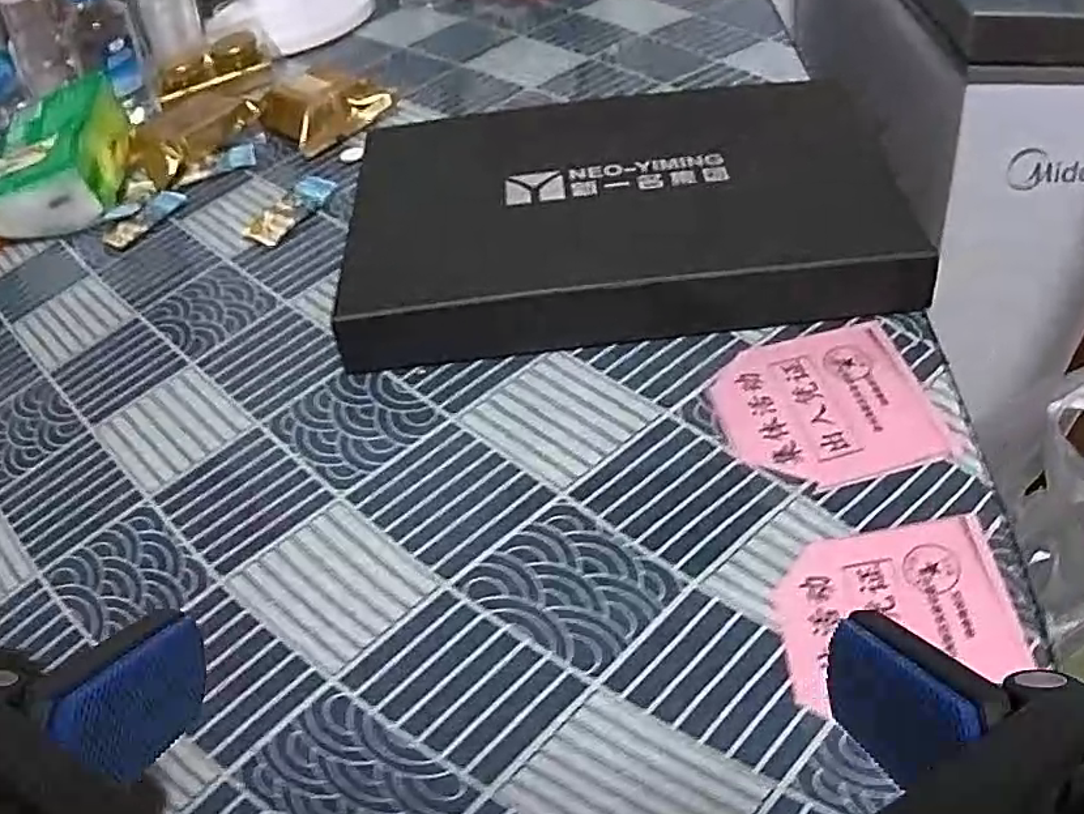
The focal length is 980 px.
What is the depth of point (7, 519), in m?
0.498
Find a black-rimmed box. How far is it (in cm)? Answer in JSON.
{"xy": [705, 208], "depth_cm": 54.7}
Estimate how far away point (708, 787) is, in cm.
35.0
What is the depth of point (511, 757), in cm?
37.1
